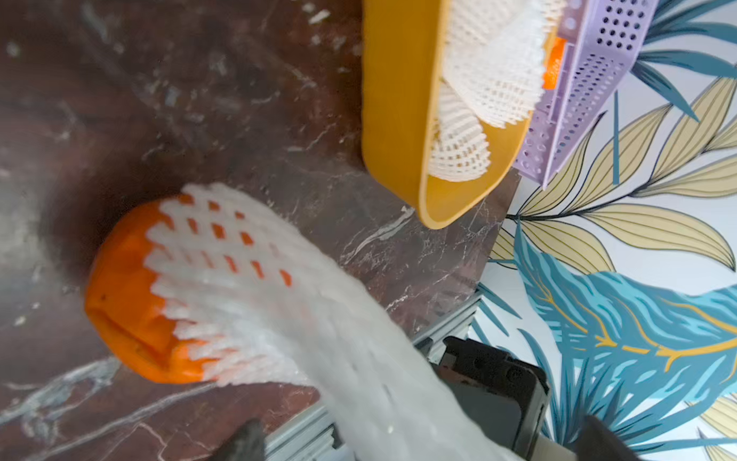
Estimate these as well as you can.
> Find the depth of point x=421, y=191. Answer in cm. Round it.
21
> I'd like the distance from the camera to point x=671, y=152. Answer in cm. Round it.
50
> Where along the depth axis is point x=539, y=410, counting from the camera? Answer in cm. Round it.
17
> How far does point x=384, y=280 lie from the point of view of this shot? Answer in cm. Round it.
37
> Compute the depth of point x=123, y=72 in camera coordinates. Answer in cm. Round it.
15
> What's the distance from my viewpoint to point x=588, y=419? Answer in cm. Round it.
9
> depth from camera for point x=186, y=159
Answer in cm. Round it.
18
